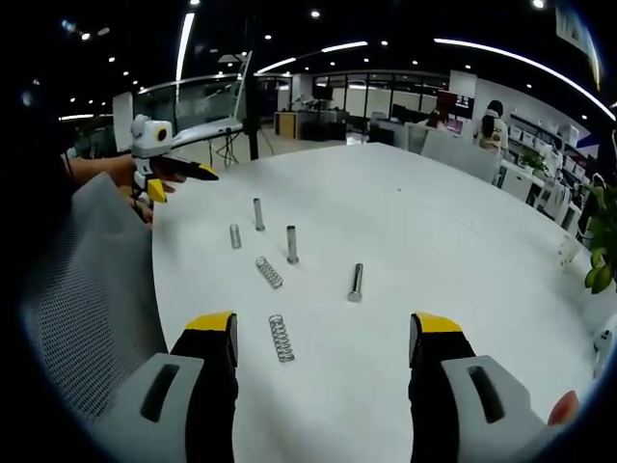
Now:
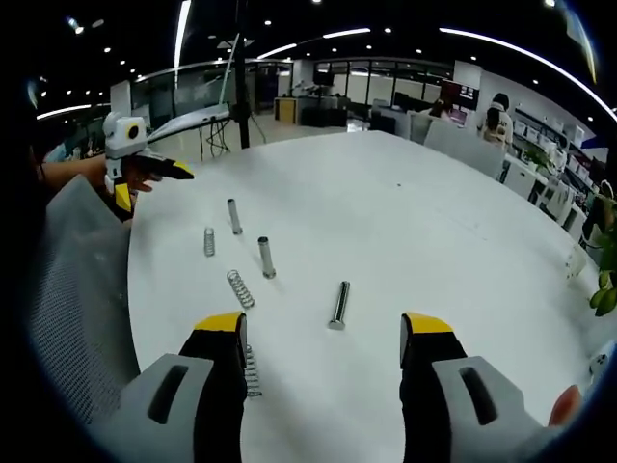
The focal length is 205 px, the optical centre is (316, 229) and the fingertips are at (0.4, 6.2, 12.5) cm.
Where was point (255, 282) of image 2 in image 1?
[282, 266]
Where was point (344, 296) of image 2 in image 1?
[359, 275]
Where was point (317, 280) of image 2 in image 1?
[335, 263]
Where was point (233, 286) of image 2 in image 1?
[262, 271]
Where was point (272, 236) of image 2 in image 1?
[297, 226]
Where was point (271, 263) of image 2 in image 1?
[295, 250]
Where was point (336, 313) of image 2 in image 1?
[354, 287]
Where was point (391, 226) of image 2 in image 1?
[395, 223]
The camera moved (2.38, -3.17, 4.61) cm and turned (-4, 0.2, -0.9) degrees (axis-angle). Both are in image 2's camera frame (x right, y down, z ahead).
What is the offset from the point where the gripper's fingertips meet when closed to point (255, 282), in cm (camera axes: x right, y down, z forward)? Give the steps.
Match in image 1: (282, 266)
Lens distortion: small
Corrected for the turn = (282, 266) rotated by (4, -0.2, 0.9) degrees = (281, 251)
Shift in y = 251 - 282 = -31 px
Pixels from centre = 251 - 229 = 22 px
Depth = (focal length * move down - pixels from centre * move ahead) / shift = (205 * (-3.17) - 22 * 4.61) / (-31) = (-649.85 - 101.42) / (-31) = -751.27 / (-31) = 24.2 cm
Right of the camera ≈ -7.6 cm
Down from the camera ≈ 6.6 cm
Offset = (right, down, depth) - fingertips = (-7.6, 6.6, 24.2) - (0.4, 6.2, 12.5) = (-8.0, 0.4, 11.7) cm
Between the fingers? no
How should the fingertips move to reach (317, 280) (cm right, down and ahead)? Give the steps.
Match in image 1: (335, 263)
Lens distortion: small
Corrected for the turn = (335, 263) rotated by (4, -0.2, 0.9) degrees = (334, 249)
Shift in y = 249 - 280 = -31 px
Pixels from centre = 249 - 229 = 20 px
Depth = (focal length * move down - pixels from centre * move ahead) / shift = (205 * (-3.17) - 20 * 4.61) / (-31) = (-649.85 - 92.2) / (-31) = -742.05 / (-31) = 23.9 cm
Right of the camera = (x - centre x) * depth / focal length = (317 - 316) * 23.9 / 205 = 0.1 cm
Down from the camera = (y - centre y) * depth / focal length = (280 - 229) * 23.9 / 205 = 5.9 cm
Offset = (right, down, depth) - fingertips = (0.1, 5.9, 23.9) - (0.4, 6.2, 12.5) = (-0.3, -0.3, 11.4) cm
Between the fingers? no
